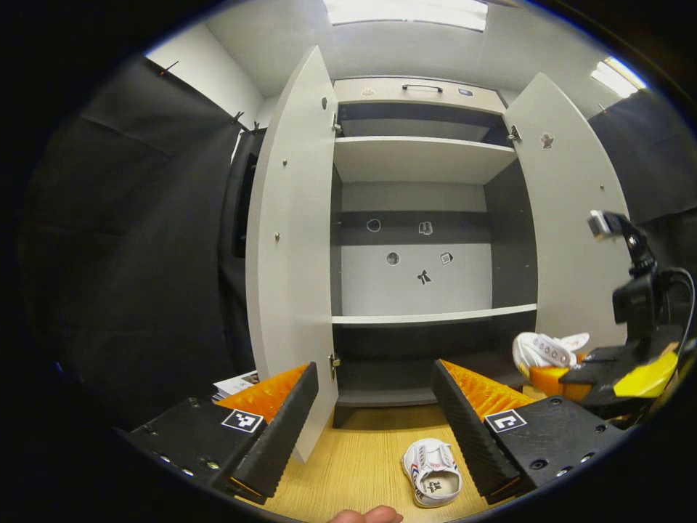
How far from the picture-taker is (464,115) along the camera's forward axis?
1.532ft

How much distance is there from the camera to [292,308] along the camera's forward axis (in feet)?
0.850

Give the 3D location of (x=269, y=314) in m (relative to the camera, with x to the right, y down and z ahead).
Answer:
(-0.075, 0.056, 0.204)

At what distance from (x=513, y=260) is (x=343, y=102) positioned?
25.94 inches

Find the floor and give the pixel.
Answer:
[356, 465]

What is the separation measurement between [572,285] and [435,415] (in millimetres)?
450

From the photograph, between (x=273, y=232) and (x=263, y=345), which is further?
(x=273, y=232)

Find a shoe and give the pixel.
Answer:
(432, 472)

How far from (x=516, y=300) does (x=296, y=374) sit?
0.572 meters

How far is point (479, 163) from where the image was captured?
1.639 feet

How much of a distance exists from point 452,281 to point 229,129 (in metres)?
1.227

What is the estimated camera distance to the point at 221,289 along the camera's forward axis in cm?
84.0

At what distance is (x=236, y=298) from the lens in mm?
862

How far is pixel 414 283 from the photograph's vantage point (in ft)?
2.231

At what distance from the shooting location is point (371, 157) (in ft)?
1.750

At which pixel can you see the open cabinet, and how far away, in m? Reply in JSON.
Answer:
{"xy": [420, 160], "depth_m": 0.534}

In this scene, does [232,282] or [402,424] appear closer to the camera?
[402,424]

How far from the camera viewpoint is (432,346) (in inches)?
23.99

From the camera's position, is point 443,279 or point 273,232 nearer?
point 273,232

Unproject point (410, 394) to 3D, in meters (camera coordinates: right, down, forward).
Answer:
(0.114, 0.306, 0.384)
